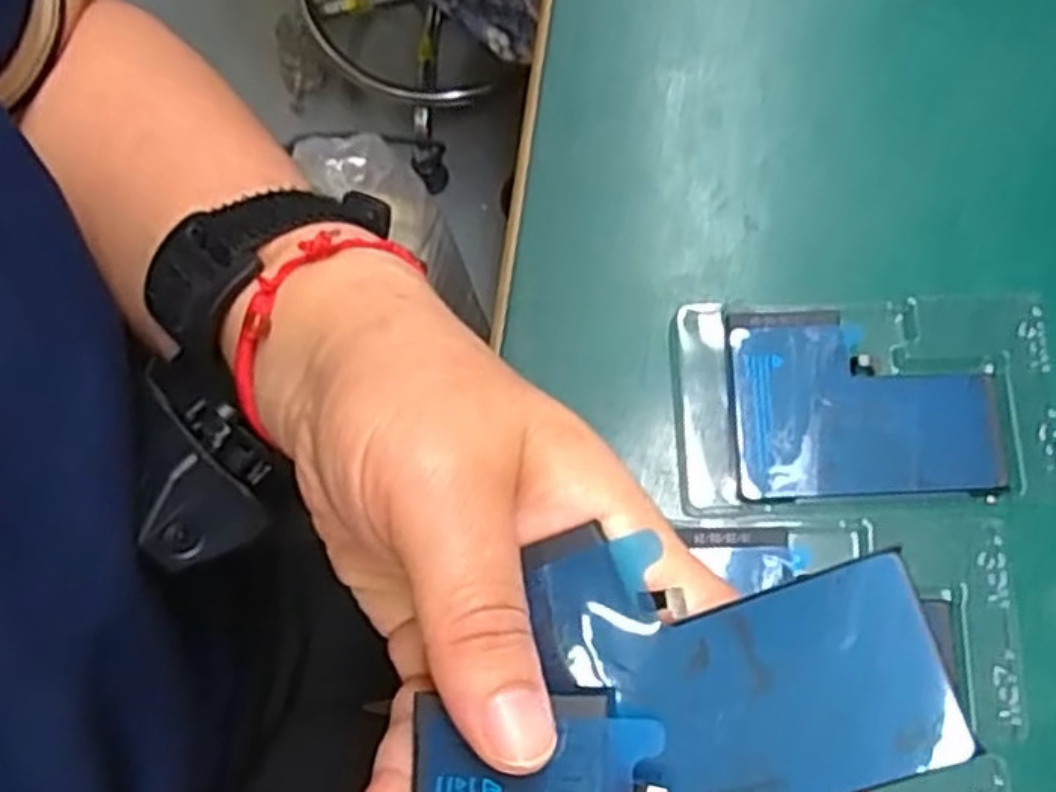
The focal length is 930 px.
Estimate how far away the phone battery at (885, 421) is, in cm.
31.2
